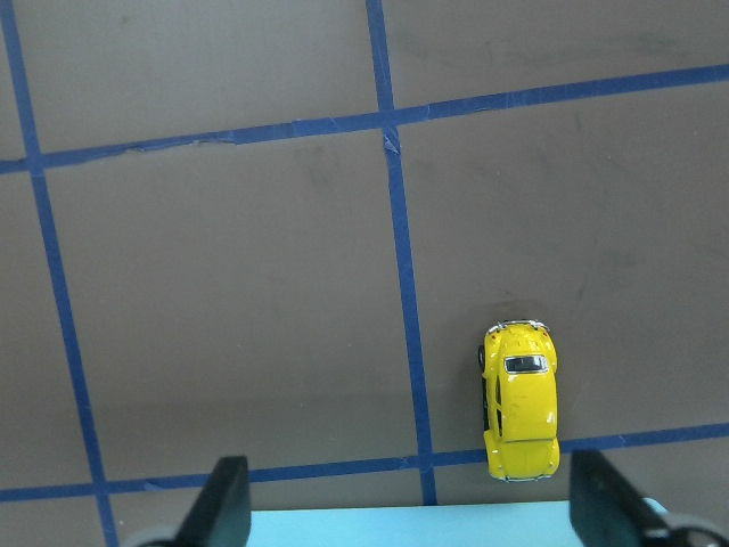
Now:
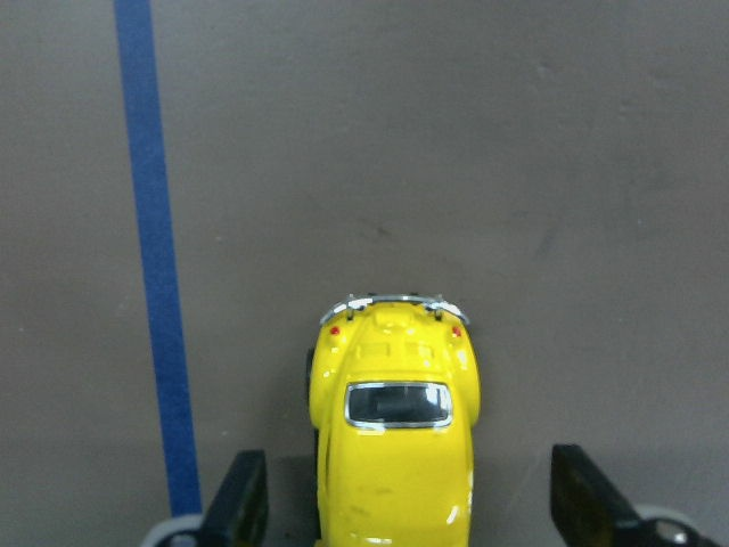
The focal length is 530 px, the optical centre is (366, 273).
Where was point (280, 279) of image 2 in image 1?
[463, 316]
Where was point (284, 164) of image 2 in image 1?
[464, 267]
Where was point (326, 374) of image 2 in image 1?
[493, 354]
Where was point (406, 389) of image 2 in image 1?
[527, 358]
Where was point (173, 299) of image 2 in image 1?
[416, 327]
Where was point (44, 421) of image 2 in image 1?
[359, 384]
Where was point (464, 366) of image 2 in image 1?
[549, 348]
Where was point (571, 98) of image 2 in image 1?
[587, 231]
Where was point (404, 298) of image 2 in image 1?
[520, 321]
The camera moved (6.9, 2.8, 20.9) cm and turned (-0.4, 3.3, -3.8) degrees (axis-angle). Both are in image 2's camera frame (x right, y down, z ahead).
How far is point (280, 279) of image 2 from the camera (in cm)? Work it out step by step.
Same point in image 1: (463, 316)
Lens distortion: small
Without the rotation = (463, 316) rotated by (0.4, -3.3, 3.8) degrees = (429, 317)
Shift in x = 429 - 280 = 149 px
Pixels from centre = 429 - 366 = 63 px
Depth = (focal length * move right - pixels from centre * move ahead) / shift = (530 * 6.9 - 63 * 20.9) / 149 = (3657 - 1316.7) / 149 = 2340.3 / 149 = 15.7 cm
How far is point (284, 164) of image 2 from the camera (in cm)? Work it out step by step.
Same point in image 1: (464, 267)
Lens distortion: small
Without the rotation = (464, 267) rotated by (0.4, -3.3, 3.8) degrees = (433, 269)
Shift in x = 433 - 284 = 149 px
Pixels from centre = 433 - 366 = 67 px
Depth = (focal length * move right - pixels from centre * move ahead) / shift = (530 * 6.9 - 67 * 20.9) / 149 = (3657 - 1400.3) / 149 = 2256.7 / 149 = 15.1 cm
